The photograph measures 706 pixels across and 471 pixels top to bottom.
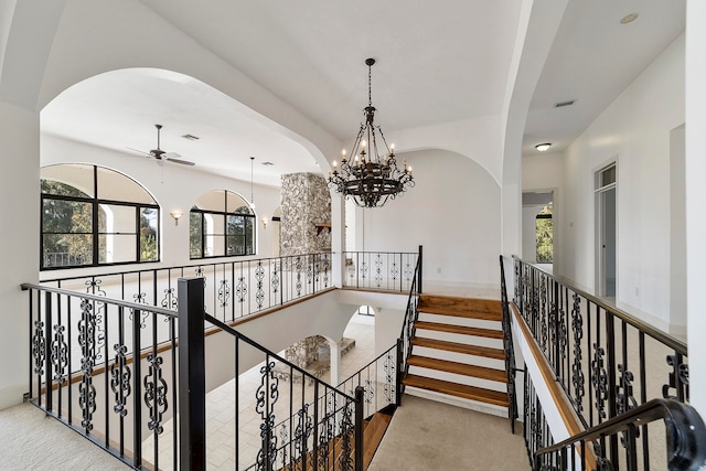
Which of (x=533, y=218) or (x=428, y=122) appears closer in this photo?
(x=428, y=122)

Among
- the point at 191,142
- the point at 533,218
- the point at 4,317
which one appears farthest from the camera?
the point at 533,218

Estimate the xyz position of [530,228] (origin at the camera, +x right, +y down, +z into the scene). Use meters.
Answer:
(6.51, -0.24, 10.80)

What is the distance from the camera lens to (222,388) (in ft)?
24.4

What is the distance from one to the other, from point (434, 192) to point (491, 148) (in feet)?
7.40

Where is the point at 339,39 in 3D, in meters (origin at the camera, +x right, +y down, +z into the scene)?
(-0.14, -2.02, 3.02)

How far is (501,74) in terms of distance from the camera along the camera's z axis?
12.1ft

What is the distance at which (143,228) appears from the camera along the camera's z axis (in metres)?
7.69

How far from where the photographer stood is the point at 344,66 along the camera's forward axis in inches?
139

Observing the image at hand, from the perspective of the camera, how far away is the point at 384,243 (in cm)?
762

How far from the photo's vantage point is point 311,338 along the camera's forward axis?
798 cm

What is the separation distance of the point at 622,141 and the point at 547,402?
419cm

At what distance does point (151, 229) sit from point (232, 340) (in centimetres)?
576

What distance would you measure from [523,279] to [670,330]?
5.08ft

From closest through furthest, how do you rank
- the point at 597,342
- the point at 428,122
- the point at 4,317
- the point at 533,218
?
the point at 597,342 < the point at 4,317 < the point at 428,122 < the point at 533,218

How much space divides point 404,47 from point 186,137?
4.85m

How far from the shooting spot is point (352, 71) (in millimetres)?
3621

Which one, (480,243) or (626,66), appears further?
(480,243)

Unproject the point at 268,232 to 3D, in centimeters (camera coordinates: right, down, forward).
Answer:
(-331, -13, 1153)

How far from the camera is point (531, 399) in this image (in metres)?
3.65

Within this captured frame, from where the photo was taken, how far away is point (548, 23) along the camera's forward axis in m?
2.22

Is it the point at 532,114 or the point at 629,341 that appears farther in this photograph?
the point at 532,114

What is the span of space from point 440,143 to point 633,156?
8.81 feet
